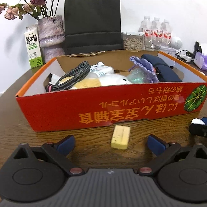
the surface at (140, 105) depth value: 16 centimetres.
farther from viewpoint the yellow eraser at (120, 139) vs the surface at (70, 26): The surface at (70, 26).
